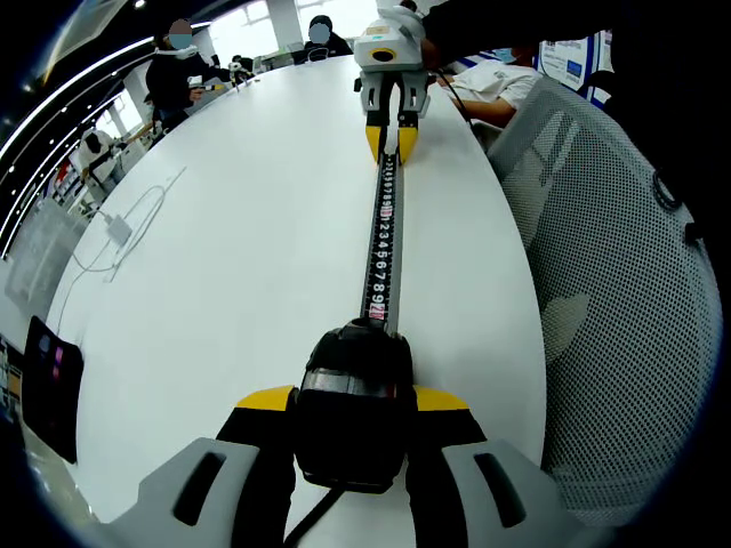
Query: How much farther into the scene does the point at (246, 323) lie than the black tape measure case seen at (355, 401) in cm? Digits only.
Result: 11.6
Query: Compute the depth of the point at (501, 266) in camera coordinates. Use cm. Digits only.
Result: 19.5
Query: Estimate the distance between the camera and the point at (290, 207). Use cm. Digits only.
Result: 26.3
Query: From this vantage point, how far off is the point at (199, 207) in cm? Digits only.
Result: 30.0
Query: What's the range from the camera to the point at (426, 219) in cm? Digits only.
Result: 23.2
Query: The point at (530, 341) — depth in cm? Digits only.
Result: 15.6
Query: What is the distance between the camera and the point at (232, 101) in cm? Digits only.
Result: 76.4
